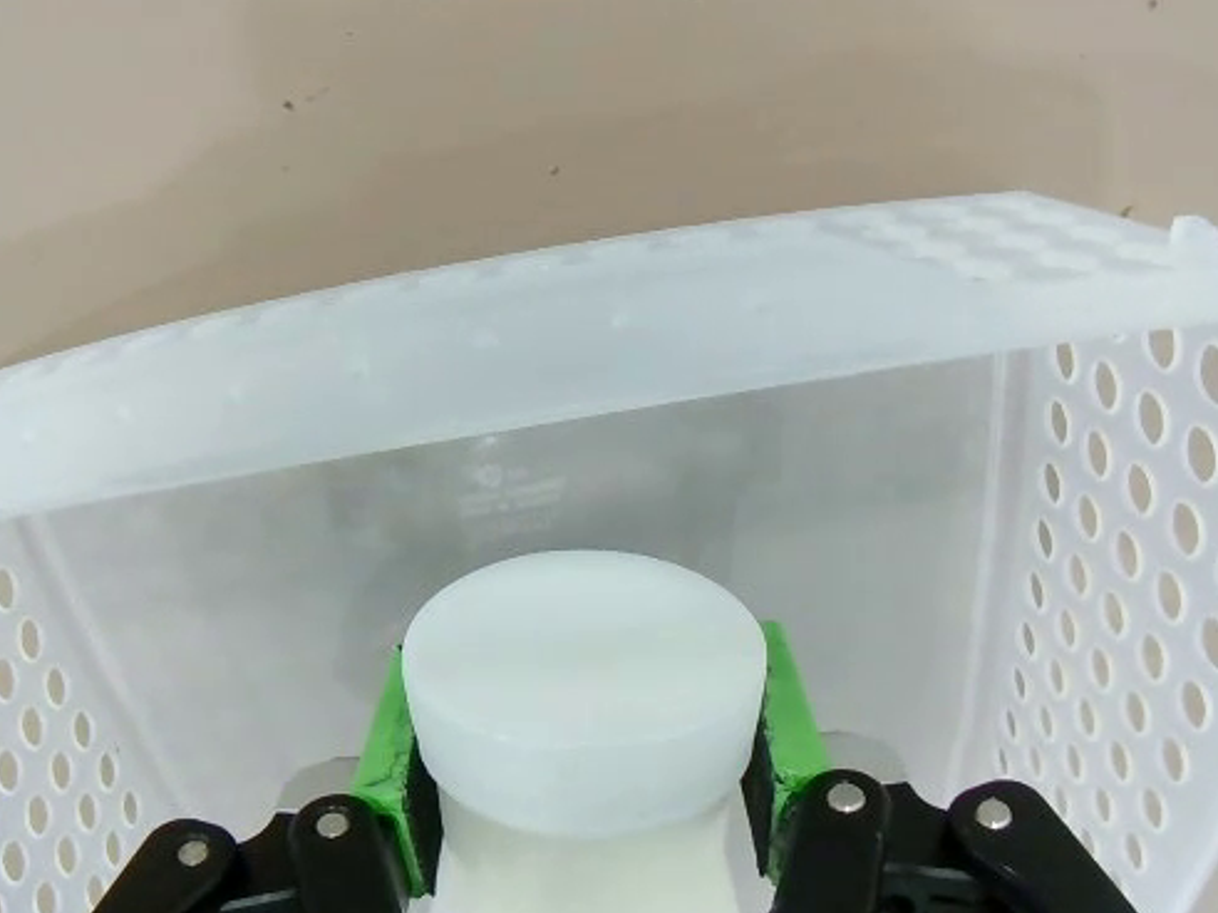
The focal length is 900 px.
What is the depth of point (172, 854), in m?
0.093
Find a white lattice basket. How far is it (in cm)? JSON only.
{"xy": [107, 594], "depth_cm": 15.9}
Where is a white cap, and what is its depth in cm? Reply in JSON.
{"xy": [586, 685], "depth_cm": 11.9}
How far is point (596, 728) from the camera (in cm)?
11.4
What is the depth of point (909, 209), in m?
0.128
